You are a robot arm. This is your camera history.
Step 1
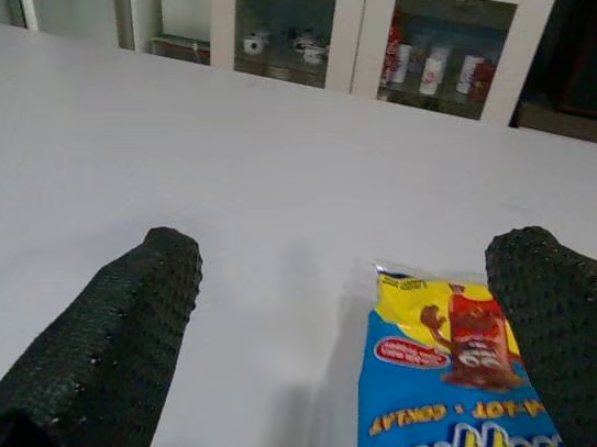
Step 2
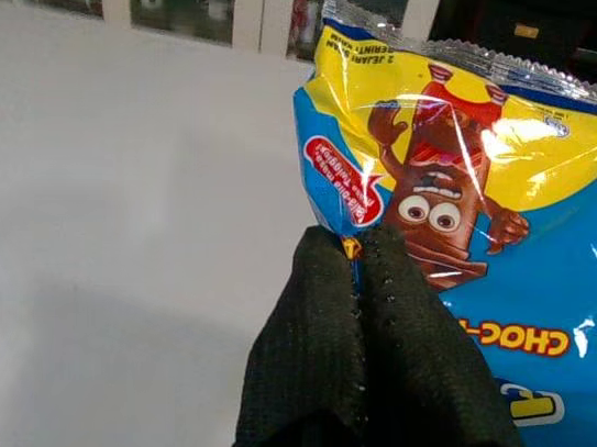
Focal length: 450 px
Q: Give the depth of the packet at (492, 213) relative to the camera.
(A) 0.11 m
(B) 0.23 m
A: A
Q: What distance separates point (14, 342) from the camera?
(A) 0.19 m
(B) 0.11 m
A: A
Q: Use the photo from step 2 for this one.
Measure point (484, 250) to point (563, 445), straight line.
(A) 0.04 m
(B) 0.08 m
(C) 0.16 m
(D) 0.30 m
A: A
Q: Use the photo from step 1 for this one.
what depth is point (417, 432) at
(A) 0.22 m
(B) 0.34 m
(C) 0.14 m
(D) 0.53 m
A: C
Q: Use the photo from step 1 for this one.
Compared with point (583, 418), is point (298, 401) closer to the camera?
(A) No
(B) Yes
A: A
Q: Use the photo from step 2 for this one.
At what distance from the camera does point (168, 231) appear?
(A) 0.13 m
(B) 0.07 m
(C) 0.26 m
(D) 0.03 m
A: C
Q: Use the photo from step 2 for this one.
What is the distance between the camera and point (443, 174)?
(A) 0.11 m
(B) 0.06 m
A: A
